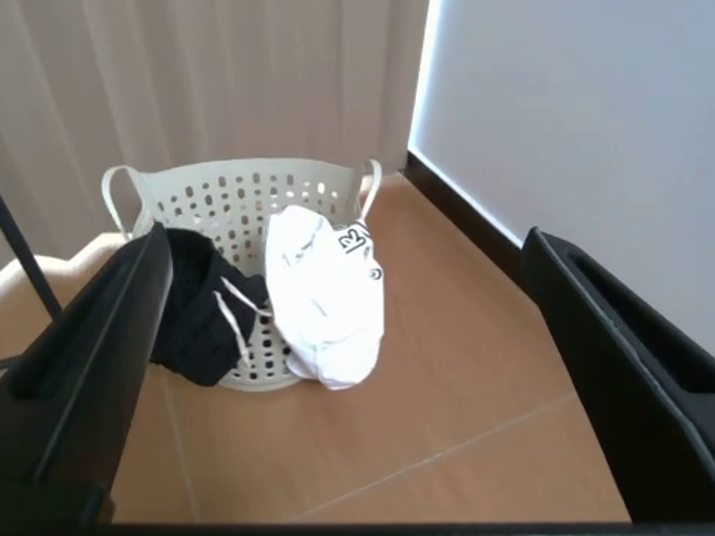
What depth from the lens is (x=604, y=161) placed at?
92.8 centimetres

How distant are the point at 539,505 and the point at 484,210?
0.699 metres

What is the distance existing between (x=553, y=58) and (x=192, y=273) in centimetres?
78.6

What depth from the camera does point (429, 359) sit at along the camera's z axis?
3.379 ft

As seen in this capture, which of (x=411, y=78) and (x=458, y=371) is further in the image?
(x=411, y=78)

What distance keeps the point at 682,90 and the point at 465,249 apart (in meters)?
0.615

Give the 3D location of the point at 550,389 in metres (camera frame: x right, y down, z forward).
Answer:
(0.380, 0.240, 0.998)

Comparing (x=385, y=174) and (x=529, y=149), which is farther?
(x=385, y=174)

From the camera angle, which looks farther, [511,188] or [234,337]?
[511,188]

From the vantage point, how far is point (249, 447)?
85.6 centimetres

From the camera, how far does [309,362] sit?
720 millimetres

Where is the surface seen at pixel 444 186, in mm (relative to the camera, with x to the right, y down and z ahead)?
(240, -228, 1384)

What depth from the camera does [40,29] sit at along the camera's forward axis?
87.6 cm

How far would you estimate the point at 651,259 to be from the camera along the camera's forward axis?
899mm

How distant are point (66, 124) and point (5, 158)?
0.146 metres

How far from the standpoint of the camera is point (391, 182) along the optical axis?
5.038ft

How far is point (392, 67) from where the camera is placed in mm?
1297

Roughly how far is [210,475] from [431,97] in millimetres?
1076

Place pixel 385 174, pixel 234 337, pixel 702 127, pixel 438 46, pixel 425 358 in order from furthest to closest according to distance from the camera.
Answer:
1. pixel 385 174
2. pixel 438 46
3. pixel 425 358
4. pixel 702 127
5. pixel 234 337

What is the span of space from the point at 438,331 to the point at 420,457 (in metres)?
0.303

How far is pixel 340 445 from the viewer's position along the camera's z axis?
87.2 centimetres

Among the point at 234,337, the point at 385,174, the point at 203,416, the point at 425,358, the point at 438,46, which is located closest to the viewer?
the point at 234,337

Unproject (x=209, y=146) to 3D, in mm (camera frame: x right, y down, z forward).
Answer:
(-372, -306, 1187)
